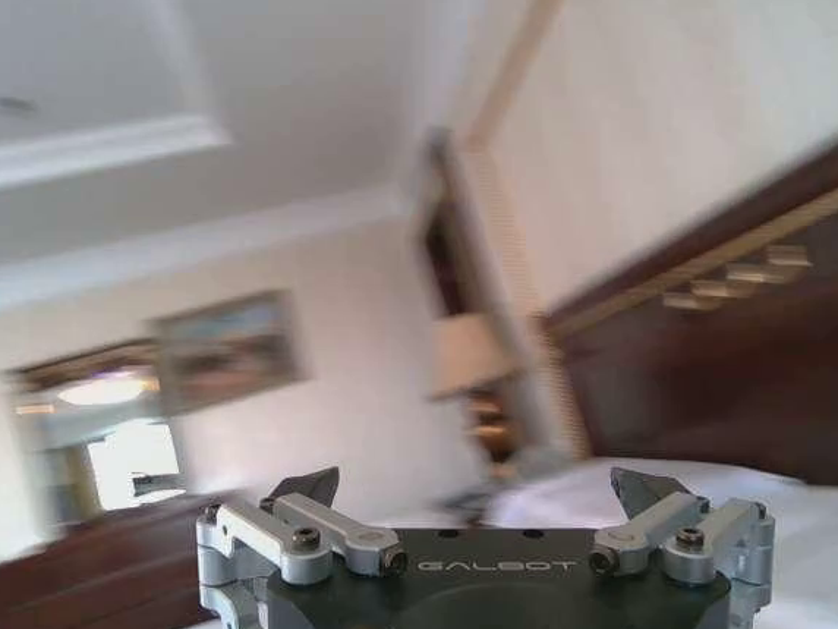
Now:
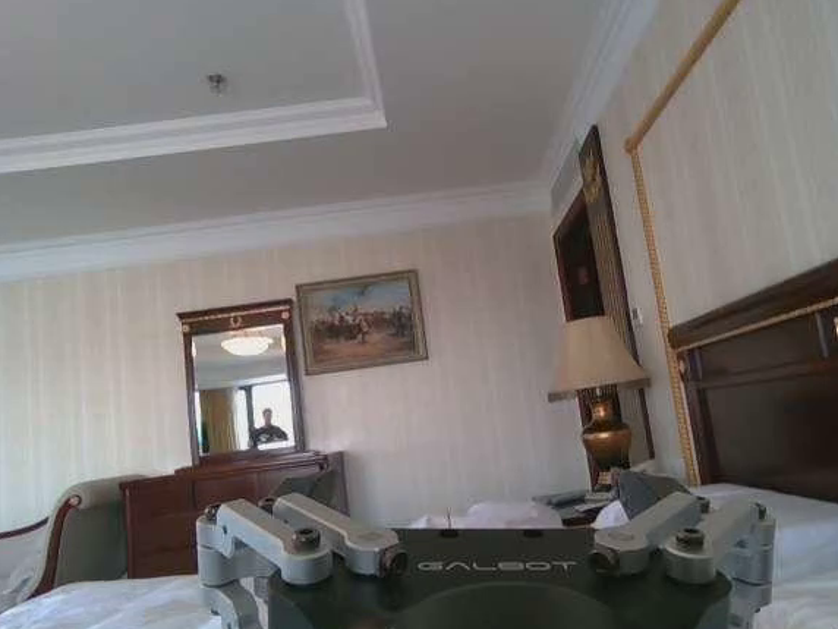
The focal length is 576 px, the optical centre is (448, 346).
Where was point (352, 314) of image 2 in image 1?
[218, 343]
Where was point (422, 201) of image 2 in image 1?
[277, 216]
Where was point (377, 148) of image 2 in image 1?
[218, 166]
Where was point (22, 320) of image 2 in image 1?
out of view
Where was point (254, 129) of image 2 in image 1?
[71, 157]
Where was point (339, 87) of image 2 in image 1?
[164, 104]
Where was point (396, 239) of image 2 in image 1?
[255, 259]
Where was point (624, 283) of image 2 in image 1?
[490, 277]
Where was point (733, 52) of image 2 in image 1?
[557, 47]
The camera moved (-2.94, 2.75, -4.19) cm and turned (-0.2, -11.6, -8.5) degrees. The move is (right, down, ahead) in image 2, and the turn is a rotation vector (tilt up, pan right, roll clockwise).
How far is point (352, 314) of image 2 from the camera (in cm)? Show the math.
In image 1: (218, 343)
Lens distortion: small
Without the rotation = (218, 343) rotated by (0.2, 11.6, 8.5) degrees = (347, 317)
Shift in x = 347 - 352 = -5 px, too small to triangulate
Estimated depth ≈ 373.7 cm
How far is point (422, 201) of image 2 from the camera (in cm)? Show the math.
In image 1: (277, 216)
Lens distortion: small
Without the rotation = (277, 216) rotated by (0.2, 11.6, 8.5) degrees = (418, 204)
Shift in x = 418 - 422 = -4 px, too small to triangulate
Estimated depth ≈ 383.4 cm
